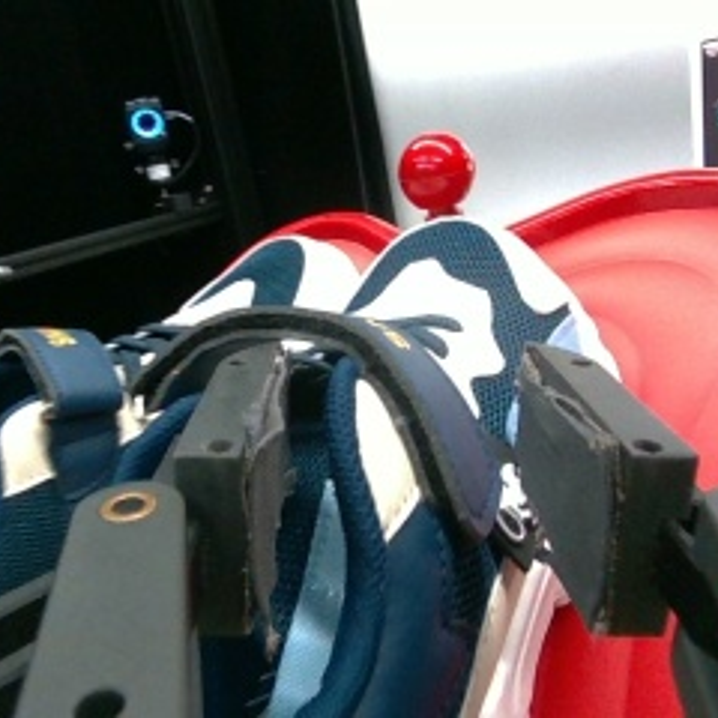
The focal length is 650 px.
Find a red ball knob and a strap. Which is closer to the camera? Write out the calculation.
Red ball knob: at (438, 169), depth: about 26.1 cm
Strap: at (390, 372), depth: about 11.4 cm
Depths: 11.4 < 26.1
Closer to the camera: strap
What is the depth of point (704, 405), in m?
0.176
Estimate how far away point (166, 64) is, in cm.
132.0
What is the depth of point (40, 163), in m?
1.146
